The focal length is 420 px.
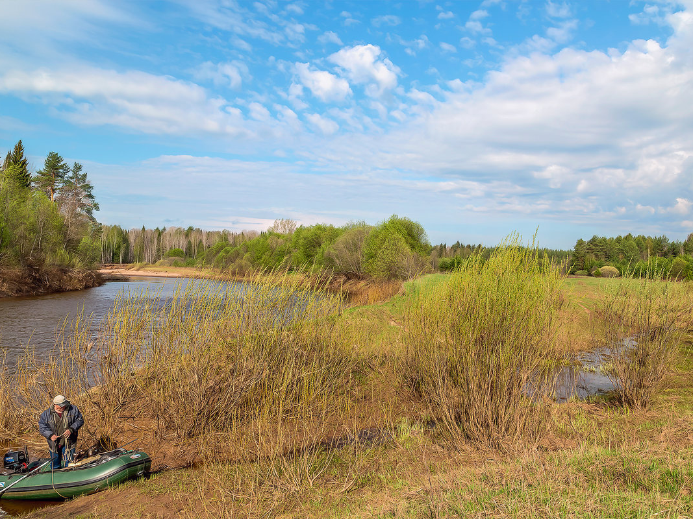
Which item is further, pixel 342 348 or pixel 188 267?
pixel 188 267

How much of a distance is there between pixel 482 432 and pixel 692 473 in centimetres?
240

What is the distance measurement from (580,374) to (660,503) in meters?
11.1

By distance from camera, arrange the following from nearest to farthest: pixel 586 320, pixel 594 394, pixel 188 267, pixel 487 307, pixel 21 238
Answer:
pixel 487 307 < pixel 594 394 < pixel 586 320 < pixel 21 238 < pixel 188 267

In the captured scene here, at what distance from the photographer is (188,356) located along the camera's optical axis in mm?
7964

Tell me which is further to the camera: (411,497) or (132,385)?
(132,385)

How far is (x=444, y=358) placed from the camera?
262 inches

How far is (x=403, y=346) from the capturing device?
33.4ft

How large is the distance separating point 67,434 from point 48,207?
135ft

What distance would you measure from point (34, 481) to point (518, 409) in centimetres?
793

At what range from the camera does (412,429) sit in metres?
8.35

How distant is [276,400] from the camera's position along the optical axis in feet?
25.7

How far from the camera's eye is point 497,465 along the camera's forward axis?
17.8 feet

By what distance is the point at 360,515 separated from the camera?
4.66m

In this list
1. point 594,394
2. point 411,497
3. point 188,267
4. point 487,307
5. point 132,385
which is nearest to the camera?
point 411,497

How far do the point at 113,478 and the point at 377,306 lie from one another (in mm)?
15797

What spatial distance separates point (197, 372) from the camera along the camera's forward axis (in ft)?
25.9

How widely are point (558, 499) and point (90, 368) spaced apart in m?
9.14

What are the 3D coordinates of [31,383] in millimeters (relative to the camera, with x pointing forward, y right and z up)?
(8849, -6708, -2654)

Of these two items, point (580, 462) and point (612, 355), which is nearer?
point (580, 462)

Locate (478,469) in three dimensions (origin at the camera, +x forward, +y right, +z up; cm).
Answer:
(542, 170, -271)

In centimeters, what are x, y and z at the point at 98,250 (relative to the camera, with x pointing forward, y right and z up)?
(5245, -3125, 107)

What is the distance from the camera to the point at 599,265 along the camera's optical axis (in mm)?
63735
